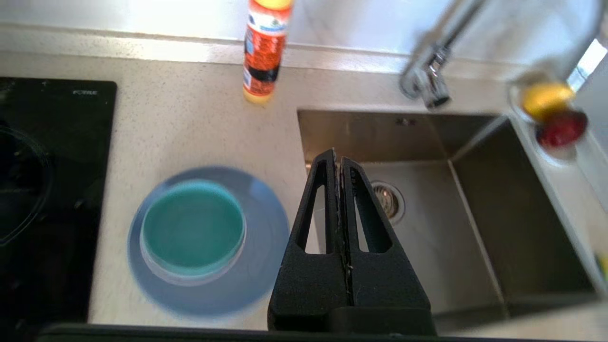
How far off is pixel [164, 16] from whoever took this picture?
=> 484 millimeters.
In this picture, how far from the camera is pixel [63, 60]?
=> 506 millimeters.
From the camera's point of view, which is nearer: pixel [30, 44] or pixel [579, 56]?
=> Pixel [30, 44].
Give me the range from the camera to pixel [526, 223].
=> 684 millimeters.
camera to pixel [301, 94] distance pls
=> 596 millimeters.
Checking: how far is pixel [257, 321] from my camera right now?
=> 391 millimeters.
